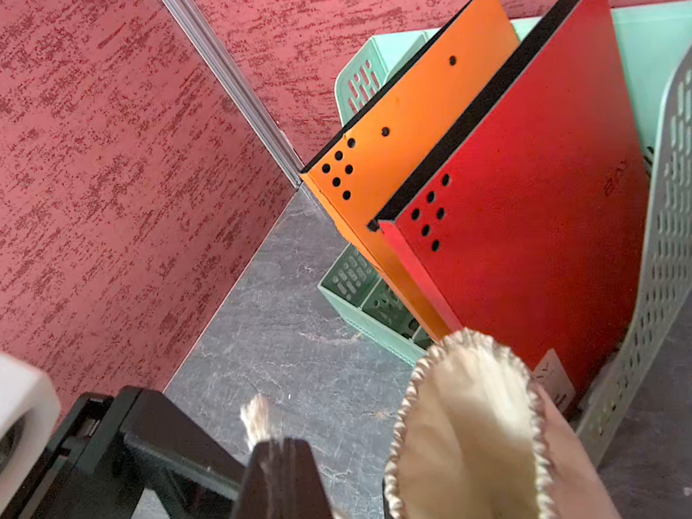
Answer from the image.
Compute the depth of the spot at 383,224 in camera coordinates.
286 mm.

Which one is farther, camera-wise: the spot at 678,342 or the spot at 206,229?
The spot at 206,229.

The spot at 92,128 and the spot at 203,291: which is further from the camera?
The spot at 203,291.

The spot at 297,446 and the spot at 605,407: which one is nearer to the camera?
The spot at 297,446.

What's the 3D distance the spot at 203,291 to the spot at 92,128?
360 mm.

Roughly how far is the spot at 678,342 from the spot at 605,407 in the actual scene?
122 mm.

Could you tell me how far apart the spot at 383,224 and the spot at 297,446 really are?
205 mm.

